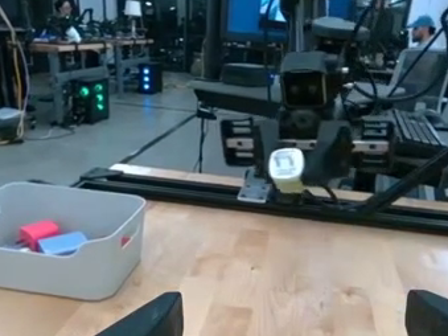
remaining stroke from the gripper tips to the charger = 28.8 centimetres
